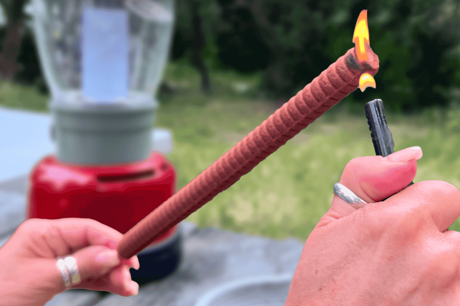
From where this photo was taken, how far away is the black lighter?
around 33.6 cm
